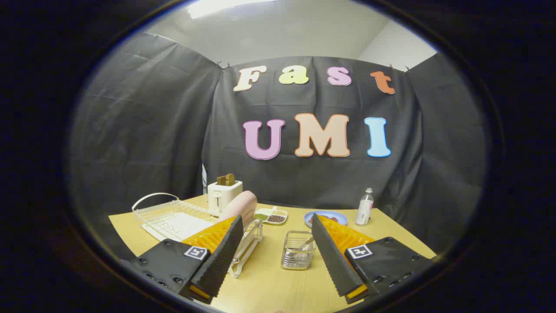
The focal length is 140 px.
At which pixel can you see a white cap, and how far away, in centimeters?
(369, 190), 50.8 centimeters

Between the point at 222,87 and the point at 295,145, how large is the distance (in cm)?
89.6

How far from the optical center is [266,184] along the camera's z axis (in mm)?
968

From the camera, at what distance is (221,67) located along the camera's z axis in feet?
3.39

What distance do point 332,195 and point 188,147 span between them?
105.3 cm

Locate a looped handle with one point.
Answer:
(155, 194)

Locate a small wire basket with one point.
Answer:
[297,251]

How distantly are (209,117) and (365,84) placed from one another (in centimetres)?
128.4

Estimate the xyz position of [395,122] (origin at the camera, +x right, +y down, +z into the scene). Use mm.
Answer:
(787, -312, 711)

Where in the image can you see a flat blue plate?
(327, 217)

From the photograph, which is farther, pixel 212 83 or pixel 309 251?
pixel 212 83

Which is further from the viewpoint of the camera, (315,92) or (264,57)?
(264,57)

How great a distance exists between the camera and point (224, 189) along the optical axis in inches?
21.62

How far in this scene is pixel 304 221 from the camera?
585 mm

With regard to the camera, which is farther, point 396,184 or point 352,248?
point 396,184

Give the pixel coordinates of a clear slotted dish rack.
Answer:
[246, 248]

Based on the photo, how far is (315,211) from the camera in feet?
2.17

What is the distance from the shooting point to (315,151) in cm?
88.4

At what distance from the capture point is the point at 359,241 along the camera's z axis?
0.07m

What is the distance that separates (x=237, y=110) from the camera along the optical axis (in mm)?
1022

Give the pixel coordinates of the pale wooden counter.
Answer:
(273, 282)

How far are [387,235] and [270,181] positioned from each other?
0.79 m

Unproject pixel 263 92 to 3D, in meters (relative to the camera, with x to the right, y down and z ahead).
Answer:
(-0.143, -0.636, 1.000)
